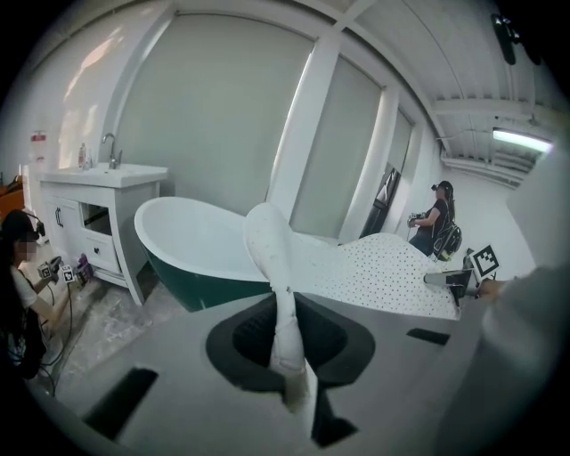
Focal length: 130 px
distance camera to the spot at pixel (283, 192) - 108.9 cm.
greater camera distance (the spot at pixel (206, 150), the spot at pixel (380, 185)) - The spot at pixel (380, 185).
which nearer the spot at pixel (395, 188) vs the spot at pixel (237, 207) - The spot at pixel (237, 207).
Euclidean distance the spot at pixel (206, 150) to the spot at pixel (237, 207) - 54.7 cm.
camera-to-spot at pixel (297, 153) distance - 100.4 cm.
